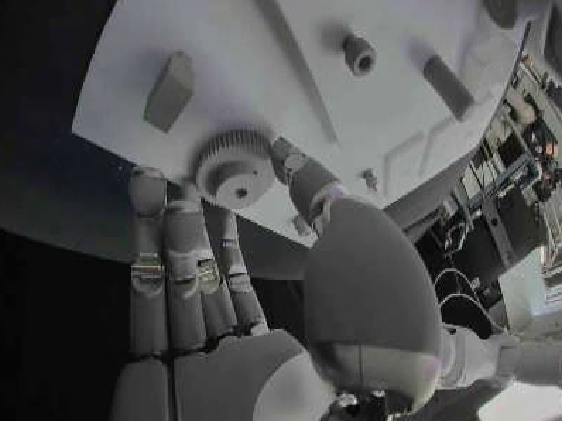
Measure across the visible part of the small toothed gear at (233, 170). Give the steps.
Physical size: about 4.8 cm
Edge pixels: (227, 133), (241, 208)
Size in pixels = sqrt((241 - 227)^2 + (208 - 133)^2) = 76 px
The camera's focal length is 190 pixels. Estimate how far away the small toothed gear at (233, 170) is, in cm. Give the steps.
Distance from the camera = focal length * physical size / size in pixels = 190 * 4.8 / 76 = 12.0 cm
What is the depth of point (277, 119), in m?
0.114
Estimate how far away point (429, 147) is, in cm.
17.8
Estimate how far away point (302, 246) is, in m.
0.358
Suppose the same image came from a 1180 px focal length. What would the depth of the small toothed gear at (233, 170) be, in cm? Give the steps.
Distance from the camera = focal length * physical size / size in pixels = 1180 * 4.8 / 76 = 74.5 cm
